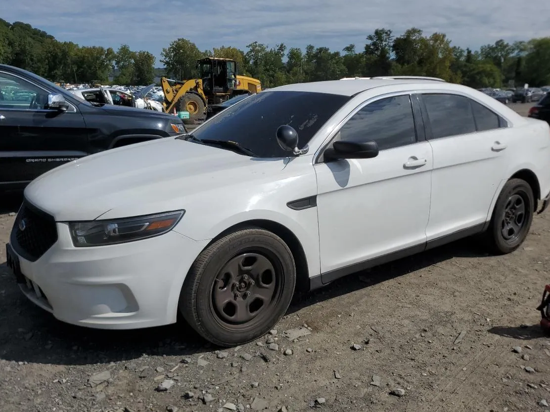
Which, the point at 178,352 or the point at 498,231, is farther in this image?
the point at 498,231

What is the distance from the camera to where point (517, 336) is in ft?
11.4

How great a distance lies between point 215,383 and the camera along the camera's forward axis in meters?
2.95

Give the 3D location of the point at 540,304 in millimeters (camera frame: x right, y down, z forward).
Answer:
(1931, 718, 3736)

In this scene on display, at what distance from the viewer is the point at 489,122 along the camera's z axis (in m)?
4.71

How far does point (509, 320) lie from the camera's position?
147 inches

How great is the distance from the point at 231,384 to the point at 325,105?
211 cm

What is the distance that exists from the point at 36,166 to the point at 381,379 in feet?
16.1

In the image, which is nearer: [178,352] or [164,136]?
[178,352]

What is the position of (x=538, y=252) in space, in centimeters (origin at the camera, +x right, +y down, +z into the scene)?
(263, 46, 512)

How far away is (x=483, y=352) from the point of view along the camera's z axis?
3.29 m

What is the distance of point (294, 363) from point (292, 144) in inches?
55.4

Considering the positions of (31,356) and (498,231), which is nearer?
(31,356)

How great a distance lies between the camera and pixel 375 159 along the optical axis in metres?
3.78

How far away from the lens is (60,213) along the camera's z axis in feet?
9.92

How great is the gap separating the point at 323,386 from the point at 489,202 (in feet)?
8.53

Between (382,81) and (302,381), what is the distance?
8.44ft

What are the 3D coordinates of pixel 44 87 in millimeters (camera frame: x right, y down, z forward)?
(-2799, -1442, 6419)

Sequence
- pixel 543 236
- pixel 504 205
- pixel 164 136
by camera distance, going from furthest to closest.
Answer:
pixel 164 136 > pixel 543 236 > pixel 504 205

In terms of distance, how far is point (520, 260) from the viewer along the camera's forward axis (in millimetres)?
4887

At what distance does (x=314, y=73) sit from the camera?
219 feet

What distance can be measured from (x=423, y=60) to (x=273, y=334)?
72.0 m

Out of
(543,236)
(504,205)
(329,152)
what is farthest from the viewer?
(543,236)
